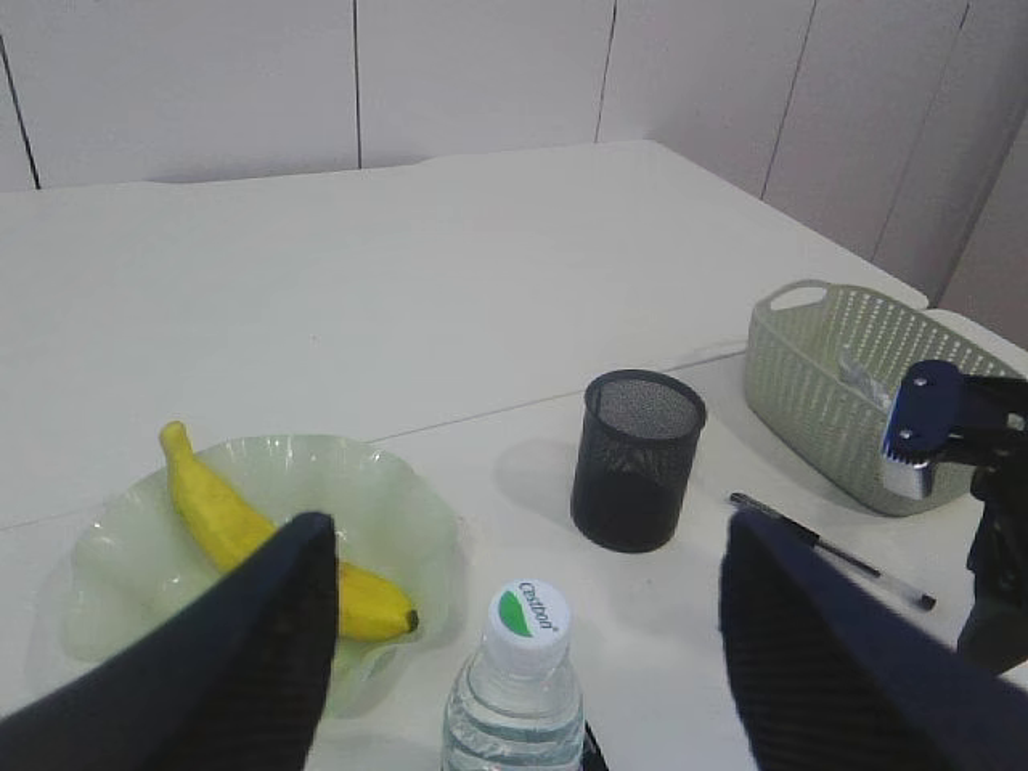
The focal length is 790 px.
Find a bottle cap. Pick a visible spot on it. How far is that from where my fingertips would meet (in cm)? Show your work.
Where the fingertips would meet: pixel (530, 566), depth ≈ 12.0 cm
Bottle cap: pixel (526, 638), depth ≈ 28.4 cm
Forward = object depth − fingertip depth = 28.4 − 12.0 = 16.4 cm
Right of the fingertips ≈ 0.2 cm
Down from the fingertips ≈ 6.9 cm
Total distance = √(forward² + right² + down²) = √(16.4² + 0.2² + 6.9²) = 17.8 cm
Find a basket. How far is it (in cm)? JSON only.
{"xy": [826, 418], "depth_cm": 61.6}
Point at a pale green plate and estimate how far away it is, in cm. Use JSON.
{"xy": [140, 569], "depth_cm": 48.0}
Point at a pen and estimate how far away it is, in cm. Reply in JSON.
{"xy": [922, 601], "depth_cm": 54.2}
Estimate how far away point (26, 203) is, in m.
0.945
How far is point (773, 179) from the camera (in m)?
1.501
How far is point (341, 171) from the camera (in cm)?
112.4
